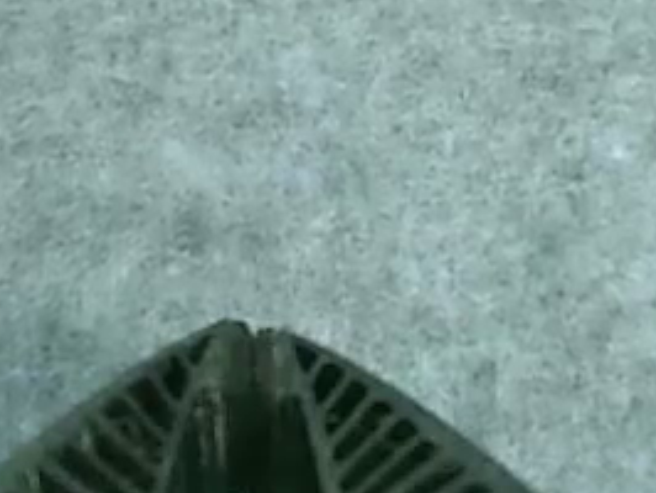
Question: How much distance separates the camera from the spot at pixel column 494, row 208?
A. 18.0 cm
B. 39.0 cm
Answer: A. 18.0 cm

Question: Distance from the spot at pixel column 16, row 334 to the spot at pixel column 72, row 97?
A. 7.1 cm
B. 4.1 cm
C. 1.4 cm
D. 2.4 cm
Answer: B. 4.1 cm

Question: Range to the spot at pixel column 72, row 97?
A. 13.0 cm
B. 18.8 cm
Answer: B. 18.8 cm

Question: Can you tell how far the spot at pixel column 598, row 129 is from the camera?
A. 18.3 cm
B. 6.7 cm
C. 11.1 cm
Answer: A. 18.3 cm

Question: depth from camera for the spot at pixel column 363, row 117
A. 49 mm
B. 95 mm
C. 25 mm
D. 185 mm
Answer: D. 185 mm

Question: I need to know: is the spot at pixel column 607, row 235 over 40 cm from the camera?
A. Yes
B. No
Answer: B. No

